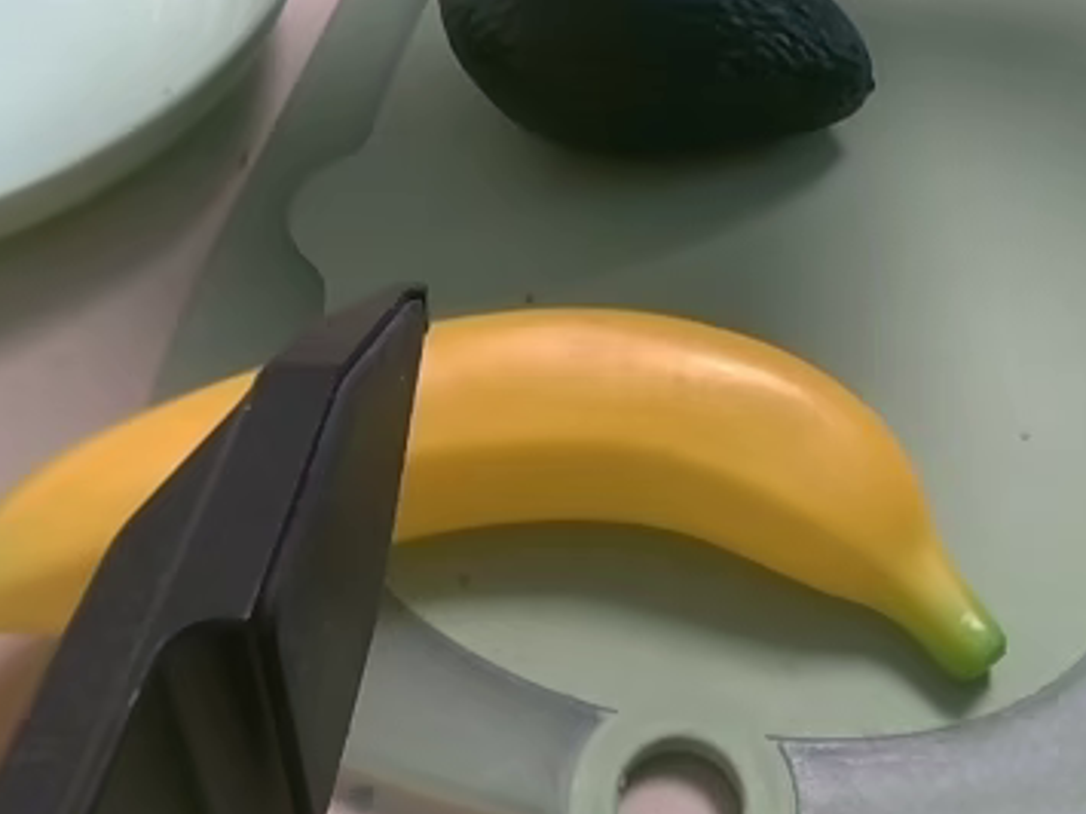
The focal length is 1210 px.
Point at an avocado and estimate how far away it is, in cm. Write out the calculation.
Position in the image: (650, 35)
Edges: (445, 19), (848, 19)
Size in pixels = 848 - 445 = 403 px
Real size ≈ 8.4 cm
Depth = focal length · real size / size in pixels = 1210 · 8.4 / 403 = 25.2 cm
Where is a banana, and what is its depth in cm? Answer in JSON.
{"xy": [689, 429], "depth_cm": 18.3}
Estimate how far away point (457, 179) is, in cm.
26.0
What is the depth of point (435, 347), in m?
0.19
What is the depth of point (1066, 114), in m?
0.28
